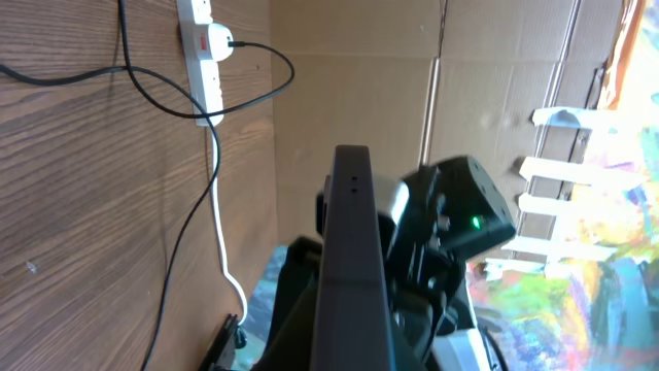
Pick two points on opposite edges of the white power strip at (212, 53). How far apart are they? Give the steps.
True size ~ 6.7 cm
Endpoints: (186, 57), (232, 51)
Size in the image = sqrt((232 - 186)**2 + (57 - 51)**2) = 46 px
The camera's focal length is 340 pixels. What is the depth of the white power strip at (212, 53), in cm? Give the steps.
Depth = focal length * true size / size in the image = 340 * 6.7 / 46 = 49.5 cm
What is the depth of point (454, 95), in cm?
88.4
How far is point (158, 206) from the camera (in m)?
0.447
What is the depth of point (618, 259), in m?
0.980
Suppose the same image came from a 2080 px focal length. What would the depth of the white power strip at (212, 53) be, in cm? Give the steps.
Depth = focal length * true size / size in the image = 2080 * 6.7 / 46 = 303.0 cm
